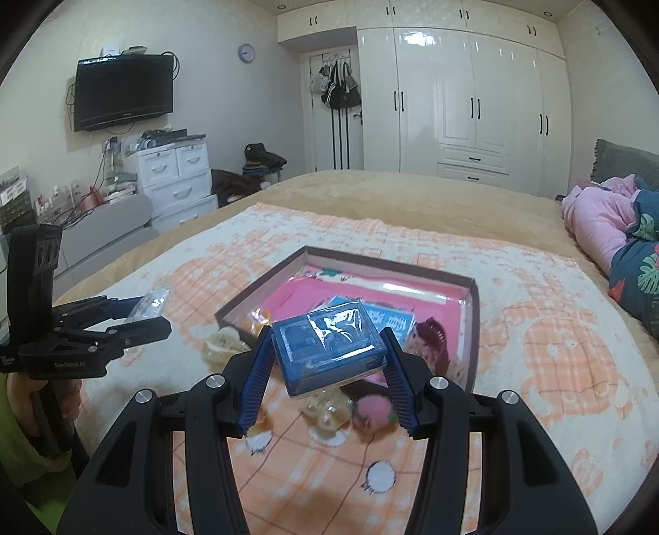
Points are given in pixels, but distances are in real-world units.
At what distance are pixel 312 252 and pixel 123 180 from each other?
1360mm

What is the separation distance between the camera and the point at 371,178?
1.377 metres

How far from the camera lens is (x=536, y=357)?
0.750 ft

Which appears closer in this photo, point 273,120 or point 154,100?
point 154,100

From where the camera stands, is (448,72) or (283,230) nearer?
(283,230)

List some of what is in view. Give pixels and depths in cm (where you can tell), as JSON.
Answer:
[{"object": "blue plastic-wrapped packet", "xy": [330, 346], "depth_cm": 9.5}, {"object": "open brown box", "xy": [387, 264], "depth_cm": 40.3}, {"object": "green sleeve", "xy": [26, 461]}, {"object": "pearl clip", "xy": [330, 414], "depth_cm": 19.7}, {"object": "pink pompom", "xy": [373, 410], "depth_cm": 19.0}]

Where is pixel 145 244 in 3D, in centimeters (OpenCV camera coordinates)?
(-56.7, -8.4, 64.2)

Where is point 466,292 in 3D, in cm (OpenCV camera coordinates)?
(21.4, 3.3, 34.7)

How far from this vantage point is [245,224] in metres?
0.685

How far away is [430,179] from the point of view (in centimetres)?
137.0

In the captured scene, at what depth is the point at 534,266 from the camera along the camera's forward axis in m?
0.426

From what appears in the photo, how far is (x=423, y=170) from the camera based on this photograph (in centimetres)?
234.1

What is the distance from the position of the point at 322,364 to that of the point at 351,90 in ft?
11.059

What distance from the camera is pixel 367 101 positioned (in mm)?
2194

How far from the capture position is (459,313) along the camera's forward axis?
1.074ft

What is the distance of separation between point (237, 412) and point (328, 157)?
3516 millimetres

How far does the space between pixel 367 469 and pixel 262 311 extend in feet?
0.770

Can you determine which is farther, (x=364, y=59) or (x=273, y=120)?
(x=273, y=120)
